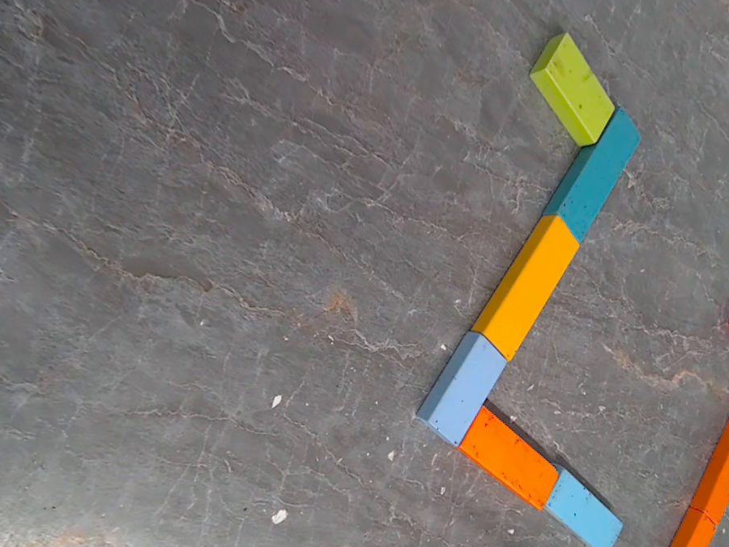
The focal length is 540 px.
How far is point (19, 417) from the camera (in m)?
0.229
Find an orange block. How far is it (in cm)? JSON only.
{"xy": [497, 450], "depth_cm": 34.7}
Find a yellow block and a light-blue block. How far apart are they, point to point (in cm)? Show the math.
Yellow block: pixel (513, 308), depth ≈ 33.9 cm
Light-blue block: pixel (476, 365), depth ≈ 33.0 cm
Gap across the image ≈ 4.1 cm
Depth gap = 33.9 - 33.0 = 0.9 cm
Total distance = sqrt(gap across the image^2 + depth gap^2) = sqrt(4.1^2 + 0.9^2) = 4.2 cm
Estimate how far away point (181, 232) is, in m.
0.253
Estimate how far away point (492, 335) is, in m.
0.333
